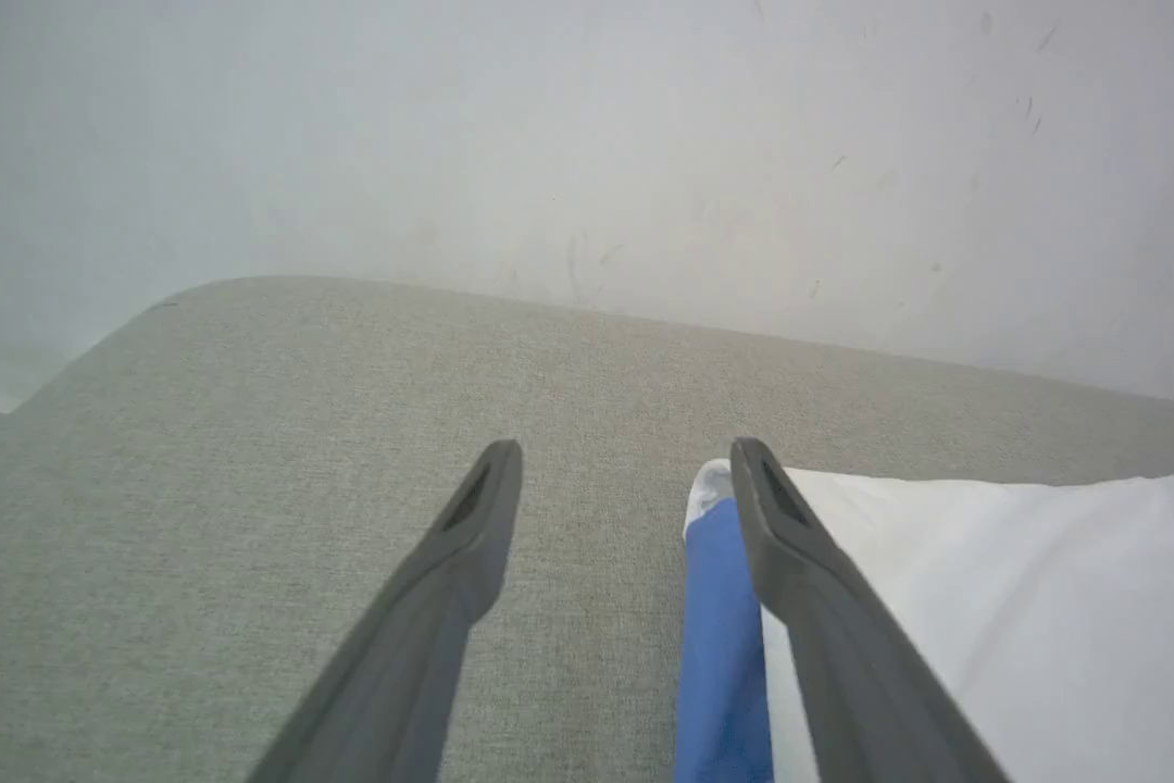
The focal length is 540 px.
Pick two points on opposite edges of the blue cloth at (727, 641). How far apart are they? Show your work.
Physical span ≈ 2.6 cm
Edges: (683, 641), (761, 641)
Span in pixels = 761 − 683 = 78 px
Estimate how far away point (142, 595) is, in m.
0.181
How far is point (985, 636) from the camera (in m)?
0.210
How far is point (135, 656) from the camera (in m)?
0.165
